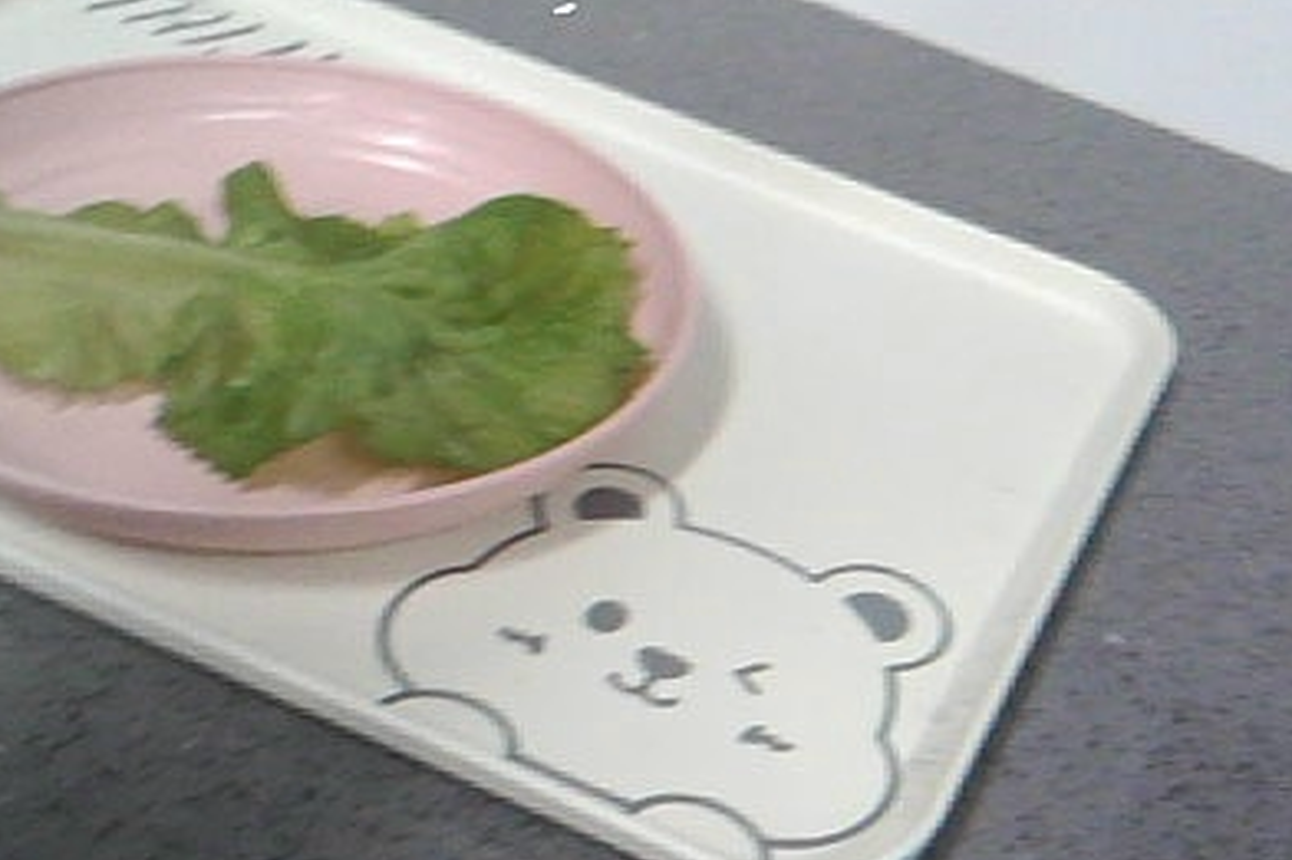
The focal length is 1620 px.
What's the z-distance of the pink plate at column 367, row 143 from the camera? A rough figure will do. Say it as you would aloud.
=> eighteen inches
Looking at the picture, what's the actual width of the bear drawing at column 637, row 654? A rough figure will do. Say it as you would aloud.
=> four inches
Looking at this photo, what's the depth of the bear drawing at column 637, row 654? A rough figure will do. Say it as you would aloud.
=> fourteen inches
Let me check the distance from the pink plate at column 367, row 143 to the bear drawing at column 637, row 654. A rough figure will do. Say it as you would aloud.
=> eight inches
